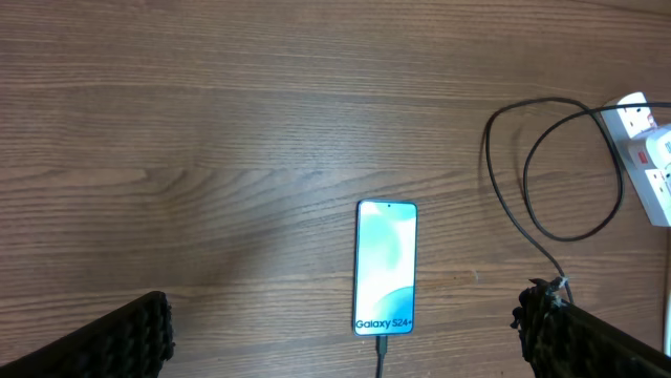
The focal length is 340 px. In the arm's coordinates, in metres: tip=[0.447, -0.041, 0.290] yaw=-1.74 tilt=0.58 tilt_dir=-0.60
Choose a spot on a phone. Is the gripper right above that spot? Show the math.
Phone: at (385, 216)
Where the gripper would land: (265, 235)
Offset right in the image ≈ 0.139 m
Offset up in the image ≈ 0.022 m
Image right, in the arm's axes = (cos(yaw), sin(yaw)) = (cos(-1.74), sin(-1.74)) = (-0.168, -0.986)
Image up, in the arm's axes = (-sin(yaw), cos(yaw)) = (0.986, -0.168)
Move = offset right × image right + offset up × image up = 0.139 × (-0.168, -0.986) + 0.022 × (0.986, -0.168) = (-0.002, -0.141) m
Goal = tip + move = (0.447, -0.041) + (-0.002, -0.141) = (0.445, -0.182) m
Length of the move = √((-0.002)² + (-0.141)²) = 0.141 m
Lined up (within 0.02 m)? 0.141 ≥ 0.02, so no
